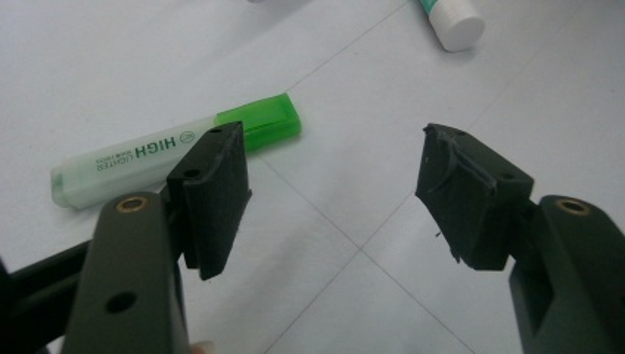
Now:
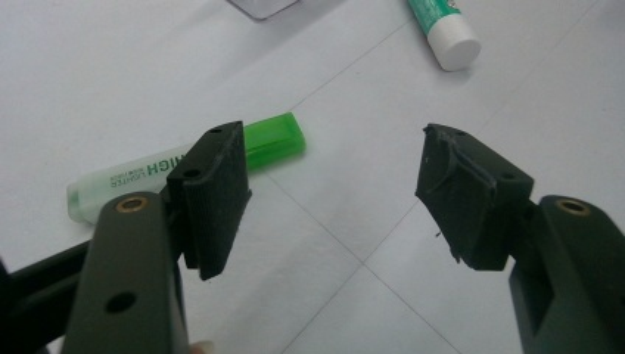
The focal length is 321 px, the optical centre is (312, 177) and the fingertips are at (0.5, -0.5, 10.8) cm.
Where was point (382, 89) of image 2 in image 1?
[381, 70]
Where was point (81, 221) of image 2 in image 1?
[67, 206]
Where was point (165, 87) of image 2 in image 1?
[155, 68]
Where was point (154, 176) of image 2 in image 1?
[142, 159]
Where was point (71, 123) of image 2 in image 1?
[56, 105]
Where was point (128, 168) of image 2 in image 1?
[116, 151]
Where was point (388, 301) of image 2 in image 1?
[386, 288]
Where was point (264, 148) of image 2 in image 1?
[257, 130]
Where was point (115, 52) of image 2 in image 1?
[103, 32]
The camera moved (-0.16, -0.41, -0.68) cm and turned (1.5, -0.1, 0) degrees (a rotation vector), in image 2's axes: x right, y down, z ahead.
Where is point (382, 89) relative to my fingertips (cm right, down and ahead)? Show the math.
Same point in image 1: (381, 70)
Lens distortion: small
Without the rotation = (381, 70) rotated by (-1.5, 0.1, 0) degrees = (381, 79)
Shift in y = 79 - 89 = -10 px
Pixels from centre = 79 - 177 = -98 px
Depth = (focal length * move down - pixels from centre * move ahead) / shift = (321 * (-0.41) - (-98) * (-0.68)) / (-10) = (-131.61 - 66.64) / (-10) = -198.25 / (-10) = 19.8 cm
Right of the camera = (x - centre x) * depth / focal length = (382 - 312) * 19.8 / 321 = 4.3 cm
Down from the camera = (y - centre y) * depth / focal length = (89 - 177) * 19.8 / 321 = -5.4 cm
From the fingertips = (right, down, depth) - fingertips = (4.3, -5.4, 19.8) - (0.5, -0.5, 10.8) = (3.8, -4.9, 9.0) cm
If I closed now, would that point be between the fingertips? no
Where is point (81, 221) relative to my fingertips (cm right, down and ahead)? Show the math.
Same point in image 1: (67, 206)
Lens distortion: small
Without the rotation = (67, 206) rotated by (-1.5, 0.1, 0) degrees = (67, 214)
Shift in x = 67 - 81 = -14 px
Pixels from centre = 67 - 312 = -245 px
Depth = (focal length * move right - pixels from centre * move ahead) / shift = (321 * (-0.16) - (-245) * (-0.68)) / (-14) = (-51.36 - 166.6) / (-14) = -217.96 / (-14) = 15.6 cm
Right of the camera = (x - centre x) * depth / focal length = (81 - 312) * 15.6 / 321 = -11.2 cm
Down from the camera = (y - centre y) * depth / focal length = (221 - 177) * 15.6 / 321 = 2.1 cm
From the fingertips = (right, down, depth) - fingertips = (-11.2, 2.1, 15.6) - (0.5, -0.5, 10.8) = (-11.7, 2.6, 4.8) cm
If I closed now, would that point be between the fingertips? no
